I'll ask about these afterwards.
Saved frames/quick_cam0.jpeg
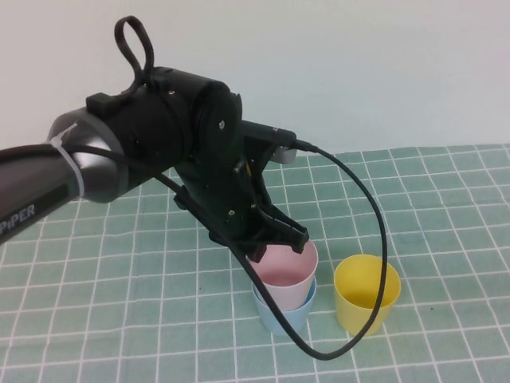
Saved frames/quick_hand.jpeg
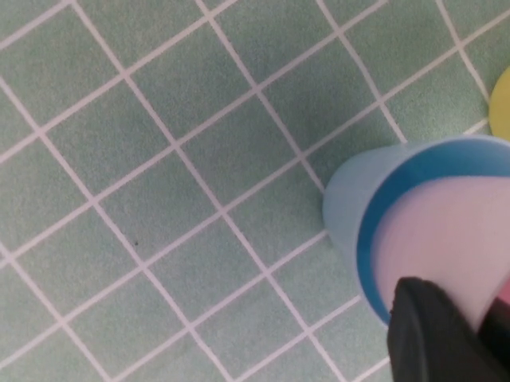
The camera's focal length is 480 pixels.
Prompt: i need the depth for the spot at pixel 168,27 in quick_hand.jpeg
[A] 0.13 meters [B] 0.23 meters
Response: [B]

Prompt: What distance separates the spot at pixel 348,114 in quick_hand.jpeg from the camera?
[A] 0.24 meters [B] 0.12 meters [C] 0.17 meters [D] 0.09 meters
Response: [A]

